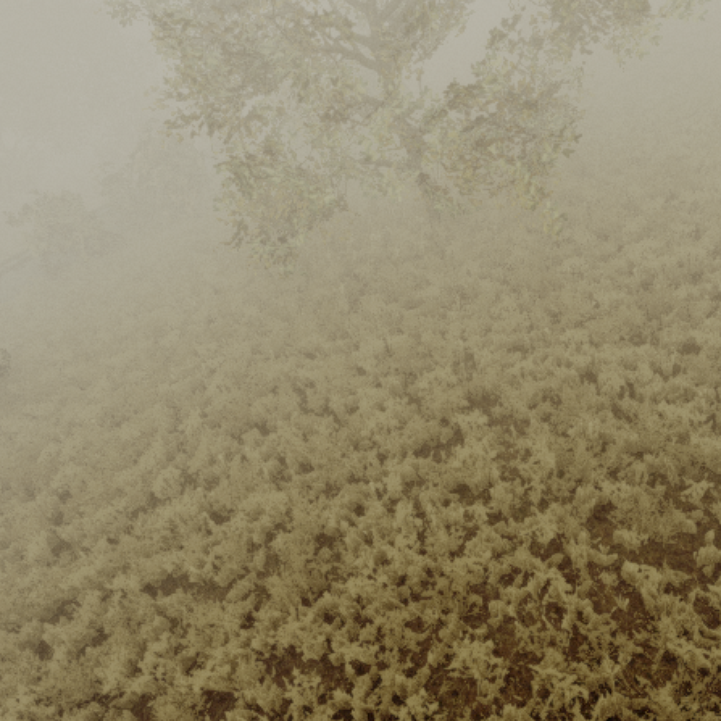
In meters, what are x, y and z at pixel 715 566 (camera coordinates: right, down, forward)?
(4.07, 2.36, 5.64)

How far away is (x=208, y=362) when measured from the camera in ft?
40.5

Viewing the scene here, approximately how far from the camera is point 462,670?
5.61m

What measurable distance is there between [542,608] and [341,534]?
3.06 m

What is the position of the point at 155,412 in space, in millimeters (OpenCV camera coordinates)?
(-4223, 1041, 11460)

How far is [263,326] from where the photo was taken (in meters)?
13.7

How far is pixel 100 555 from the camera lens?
334 inches

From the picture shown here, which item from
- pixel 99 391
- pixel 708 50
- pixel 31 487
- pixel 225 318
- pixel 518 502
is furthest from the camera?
pixel 708 50

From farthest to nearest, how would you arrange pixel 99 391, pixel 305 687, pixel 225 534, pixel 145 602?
pixel 99 391
pixel 225 534
pixel 145 602
pixel 305 687

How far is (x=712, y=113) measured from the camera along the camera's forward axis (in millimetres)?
14829

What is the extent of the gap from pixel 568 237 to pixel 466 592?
8.82m

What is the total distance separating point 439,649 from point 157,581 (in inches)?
181

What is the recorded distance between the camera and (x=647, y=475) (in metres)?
6.47

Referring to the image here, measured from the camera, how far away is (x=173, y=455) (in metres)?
10.8

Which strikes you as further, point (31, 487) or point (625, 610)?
point (31, 487)

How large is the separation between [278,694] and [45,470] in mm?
7321

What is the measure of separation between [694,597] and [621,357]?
410cm

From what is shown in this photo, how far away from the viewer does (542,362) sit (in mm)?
9154

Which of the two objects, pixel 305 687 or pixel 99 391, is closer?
pixel 305 687

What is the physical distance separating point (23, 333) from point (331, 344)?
11422 millimetres

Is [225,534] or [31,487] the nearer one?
[225,534]

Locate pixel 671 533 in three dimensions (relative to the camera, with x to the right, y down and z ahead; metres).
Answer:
(3.61, 1.99, 5.74)

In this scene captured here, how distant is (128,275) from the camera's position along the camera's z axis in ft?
63.6
